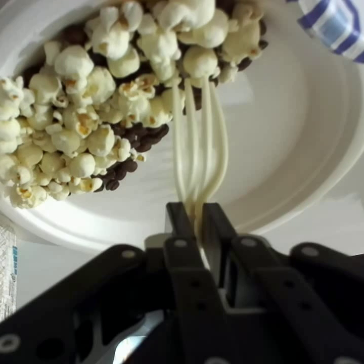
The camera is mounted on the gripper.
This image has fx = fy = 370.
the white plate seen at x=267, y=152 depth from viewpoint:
9.5in
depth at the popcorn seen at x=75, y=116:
6.6in
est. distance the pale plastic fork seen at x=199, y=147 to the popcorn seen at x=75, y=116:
2.3in
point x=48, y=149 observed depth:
7.3in
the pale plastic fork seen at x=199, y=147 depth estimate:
6.8in
